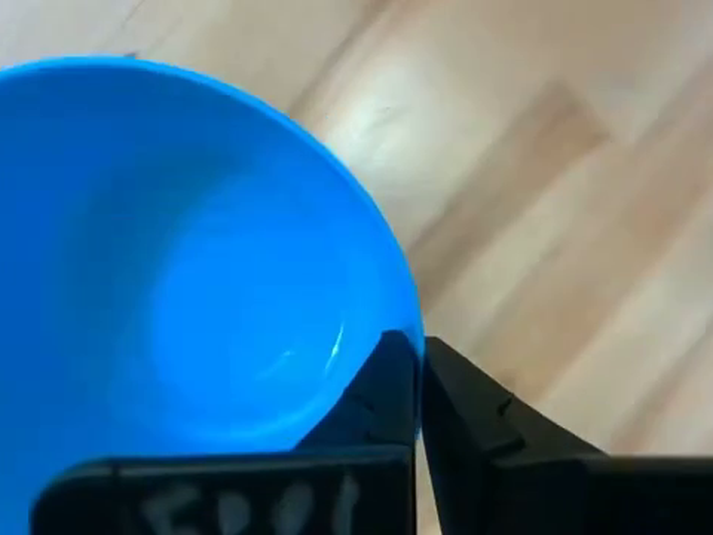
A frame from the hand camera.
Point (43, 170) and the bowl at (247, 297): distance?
Roughly 0.058 metres in a straight line.
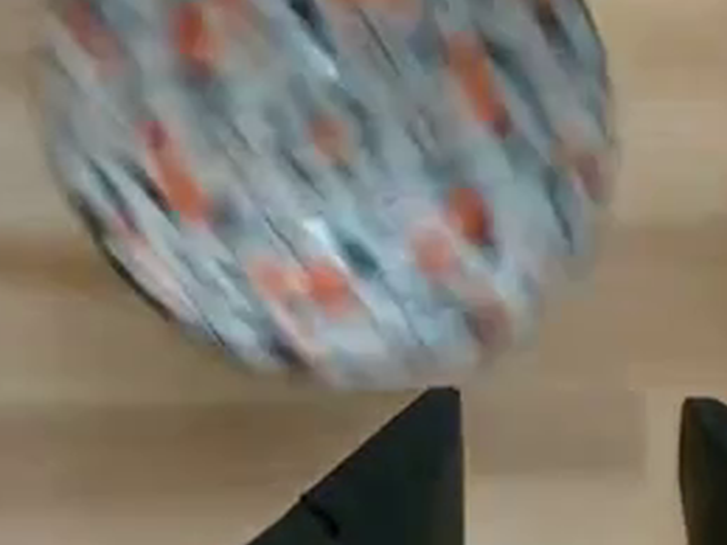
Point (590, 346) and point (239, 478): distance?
Roughly 0.104 metres in a straight line.
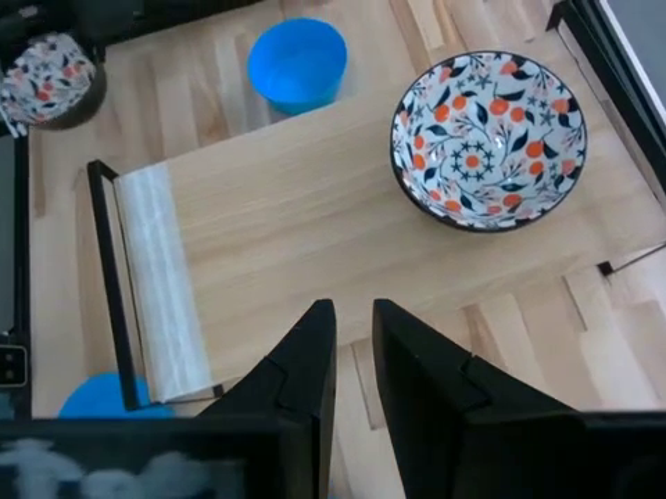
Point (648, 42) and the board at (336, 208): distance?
Roughly 1.685 metres in a straight line.
